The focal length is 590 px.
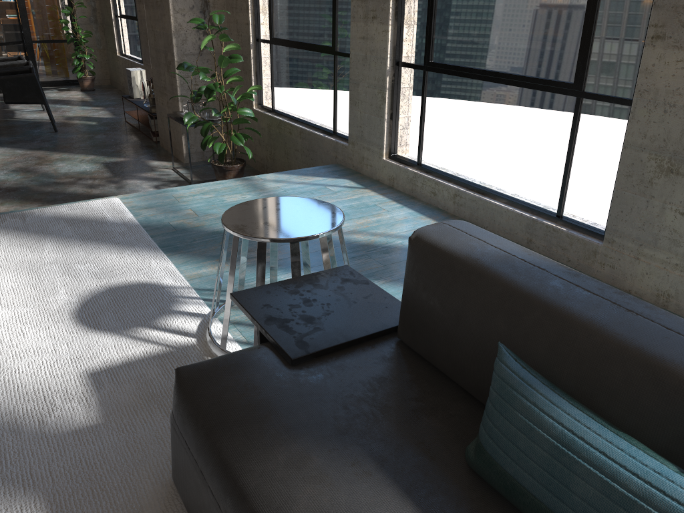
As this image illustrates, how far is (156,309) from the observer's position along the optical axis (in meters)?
2.48

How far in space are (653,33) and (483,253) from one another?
5.34 feet

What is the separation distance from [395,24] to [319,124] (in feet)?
4.36

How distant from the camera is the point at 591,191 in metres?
2.84

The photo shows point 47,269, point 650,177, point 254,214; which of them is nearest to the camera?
point 254,214

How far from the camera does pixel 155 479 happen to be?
1.62 m

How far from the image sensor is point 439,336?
4.59ft

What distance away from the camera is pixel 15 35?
10526mm

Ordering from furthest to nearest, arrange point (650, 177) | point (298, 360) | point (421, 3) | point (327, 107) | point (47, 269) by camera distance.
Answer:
point (327, 107)
point (421, 3)
point (47, 269)
point (650, 177)
point (298, 360)

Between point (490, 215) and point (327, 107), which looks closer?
point (490, 215)

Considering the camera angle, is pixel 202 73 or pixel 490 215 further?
pixel 202 73

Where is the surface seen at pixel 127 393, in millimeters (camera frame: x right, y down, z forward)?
(-712, 455, 1963)

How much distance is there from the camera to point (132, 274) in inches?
109

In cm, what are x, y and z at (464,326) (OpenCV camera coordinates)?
(27, 16, 132)

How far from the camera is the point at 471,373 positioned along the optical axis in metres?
1.33

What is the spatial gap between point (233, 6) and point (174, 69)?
2.81 feet

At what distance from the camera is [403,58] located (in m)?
3.85

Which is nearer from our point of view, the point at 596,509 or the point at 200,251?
the point at 596,509

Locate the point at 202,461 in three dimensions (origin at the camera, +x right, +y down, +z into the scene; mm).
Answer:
(-304, 445, 1288)

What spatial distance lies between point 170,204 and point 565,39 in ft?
7.97

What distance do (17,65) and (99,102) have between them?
142 centimetres

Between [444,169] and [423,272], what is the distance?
2401 millimetres

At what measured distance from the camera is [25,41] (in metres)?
10.7
